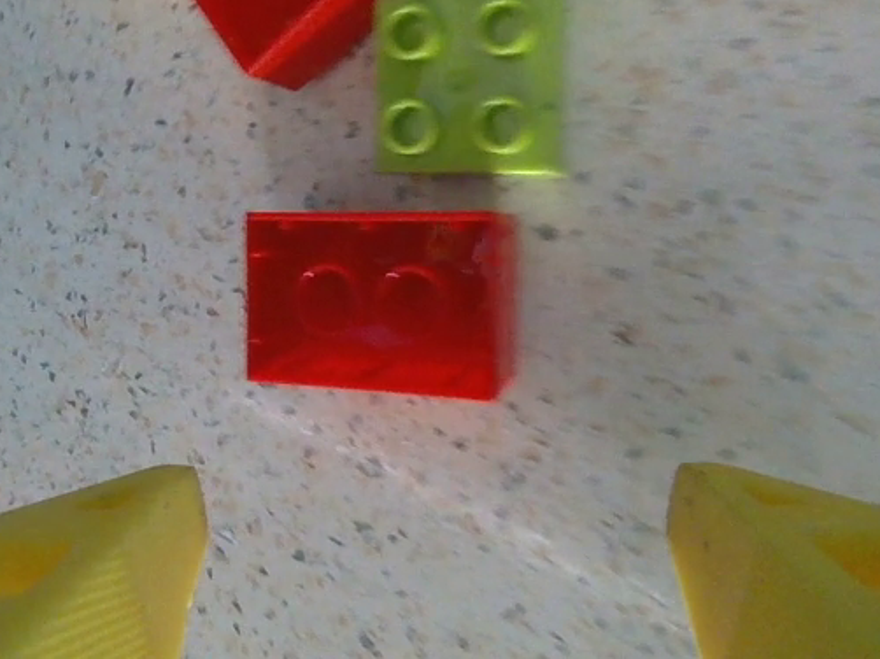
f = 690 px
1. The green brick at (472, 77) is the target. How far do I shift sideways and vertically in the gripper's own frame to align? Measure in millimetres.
Right 6 mm, up 46 mm.
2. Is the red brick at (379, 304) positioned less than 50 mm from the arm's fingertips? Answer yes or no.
Yes.
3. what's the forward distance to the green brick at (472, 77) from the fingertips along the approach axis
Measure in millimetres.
48 mm.
